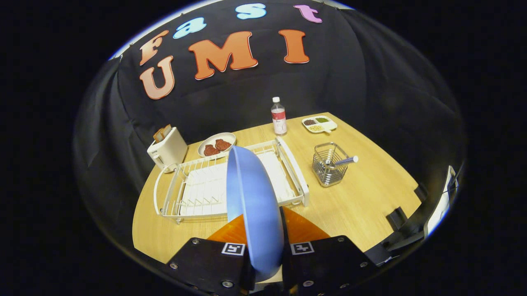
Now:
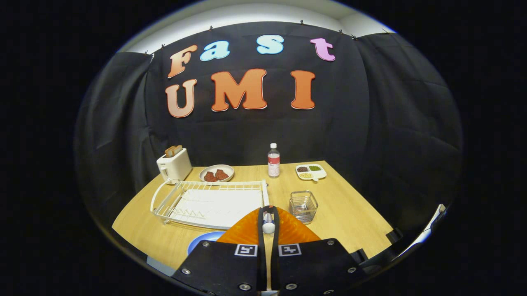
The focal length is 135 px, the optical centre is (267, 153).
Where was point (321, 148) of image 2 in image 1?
[323, 100]
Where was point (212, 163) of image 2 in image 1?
[208, 134]
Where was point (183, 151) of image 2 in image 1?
[173, 130]
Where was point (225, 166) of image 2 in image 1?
[224, 134]
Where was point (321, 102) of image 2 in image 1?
[315, 57]
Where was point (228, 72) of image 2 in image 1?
[208, 40]
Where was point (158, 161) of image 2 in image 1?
[148, 150]
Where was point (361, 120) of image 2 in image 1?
[358, 74]
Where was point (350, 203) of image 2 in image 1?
[371, 156]
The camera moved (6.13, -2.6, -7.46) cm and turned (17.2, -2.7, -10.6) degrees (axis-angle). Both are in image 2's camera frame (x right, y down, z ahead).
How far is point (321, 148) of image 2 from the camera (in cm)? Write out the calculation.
Same point in image 1: (323, 100)
Lens distortion: too large to triangulate
Estimated depth ≈ 87.1 cm
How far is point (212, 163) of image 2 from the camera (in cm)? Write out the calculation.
Same point in image 1: (208, 134)
Lens distortion: small
Corrected for the turn = (208, 134) rotated by (-17.2, 2.7, 10.6) degrees = (217, 165)
Disparity in x = 217 − 212 = 5 px, too small to triangulate
Estimated depth ≈ 88.4 cm
